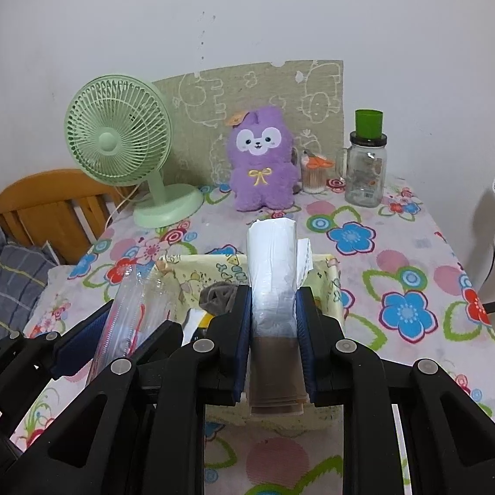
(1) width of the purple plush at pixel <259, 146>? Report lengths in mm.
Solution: 121 millimeters
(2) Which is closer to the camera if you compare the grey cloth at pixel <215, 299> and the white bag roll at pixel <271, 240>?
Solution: the white bag roll
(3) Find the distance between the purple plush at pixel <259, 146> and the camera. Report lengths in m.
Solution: 0.506 meters
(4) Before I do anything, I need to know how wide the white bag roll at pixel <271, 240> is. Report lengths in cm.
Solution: 2.2 centimeters
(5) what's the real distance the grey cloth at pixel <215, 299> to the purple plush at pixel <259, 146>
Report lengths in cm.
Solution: 34.7 centimeters
